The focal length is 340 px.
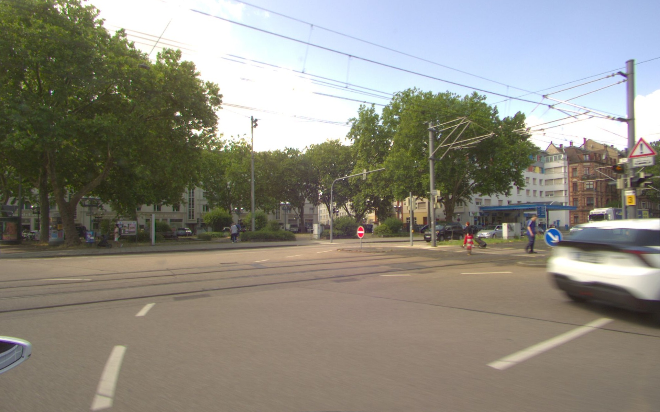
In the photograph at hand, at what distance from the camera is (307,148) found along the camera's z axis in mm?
74709

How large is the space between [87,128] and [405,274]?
2373 cm

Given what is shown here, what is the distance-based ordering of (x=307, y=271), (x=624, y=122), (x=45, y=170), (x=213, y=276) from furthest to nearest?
(x=45, y=170), (x=624, y=122), (x=307, y=271), (x=213, y=276)

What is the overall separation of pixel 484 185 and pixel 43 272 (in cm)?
4570

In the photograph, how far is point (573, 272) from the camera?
5366mm

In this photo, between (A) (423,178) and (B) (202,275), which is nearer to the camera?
(B) (202,275)

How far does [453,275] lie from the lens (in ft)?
30.6

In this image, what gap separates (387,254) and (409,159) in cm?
3077

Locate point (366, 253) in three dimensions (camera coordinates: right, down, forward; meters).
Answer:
(1.80, 1.99, 16.92)

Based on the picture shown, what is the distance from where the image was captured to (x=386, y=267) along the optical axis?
10999 mm

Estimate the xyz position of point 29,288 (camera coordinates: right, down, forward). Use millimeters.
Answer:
(-6777, 1651, 7584)

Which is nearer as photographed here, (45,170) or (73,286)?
(73,286)

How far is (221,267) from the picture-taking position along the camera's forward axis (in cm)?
1133

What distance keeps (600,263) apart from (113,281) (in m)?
10.2

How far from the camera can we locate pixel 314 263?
496 inches

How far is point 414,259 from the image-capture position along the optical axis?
13589 millimetres

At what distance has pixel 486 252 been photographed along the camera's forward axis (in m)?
17.0

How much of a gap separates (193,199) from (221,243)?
55.8 m

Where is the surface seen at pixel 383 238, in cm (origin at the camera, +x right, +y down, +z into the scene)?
(612, 283, 3862)

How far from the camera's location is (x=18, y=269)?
37.6ft

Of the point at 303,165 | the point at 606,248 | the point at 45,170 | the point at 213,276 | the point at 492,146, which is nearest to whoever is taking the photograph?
the point at 606,248

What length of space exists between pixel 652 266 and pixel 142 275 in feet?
36.4

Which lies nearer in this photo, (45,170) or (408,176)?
(45,170)
